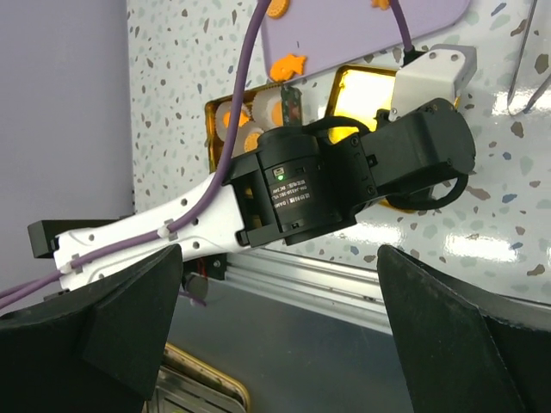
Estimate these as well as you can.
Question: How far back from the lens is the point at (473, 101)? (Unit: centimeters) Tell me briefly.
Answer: About 41 cm.

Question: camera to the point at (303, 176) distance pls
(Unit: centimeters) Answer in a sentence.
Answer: I'd estimate 23 cm.

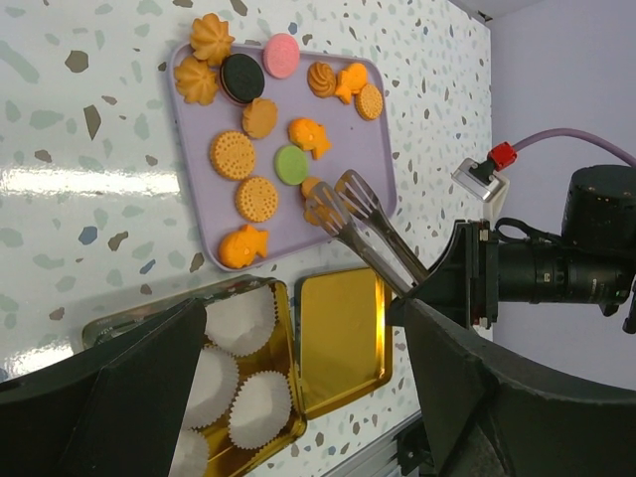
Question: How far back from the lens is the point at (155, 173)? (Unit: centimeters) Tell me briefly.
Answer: About 34 cm.

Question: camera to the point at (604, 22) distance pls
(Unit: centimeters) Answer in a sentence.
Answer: I'd estimate 69 cm.

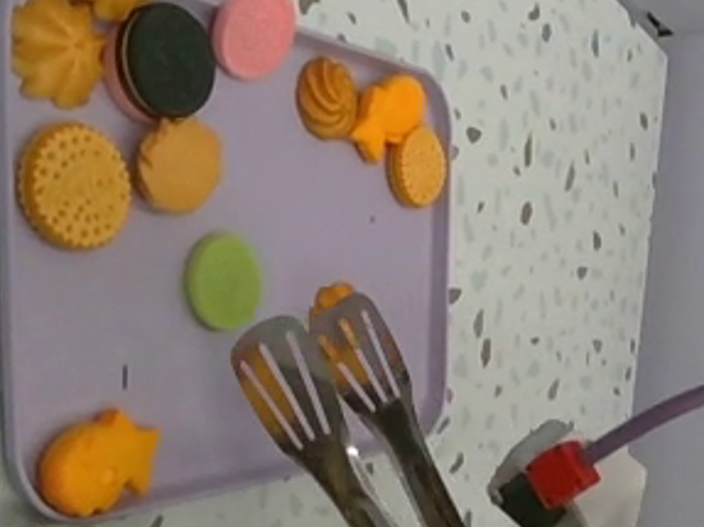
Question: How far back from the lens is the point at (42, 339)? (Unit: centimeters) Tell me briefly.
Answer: About 37 cm.

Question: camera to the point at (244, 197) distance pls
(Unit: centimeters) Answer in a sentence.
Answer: I'd estimate 47 cm.

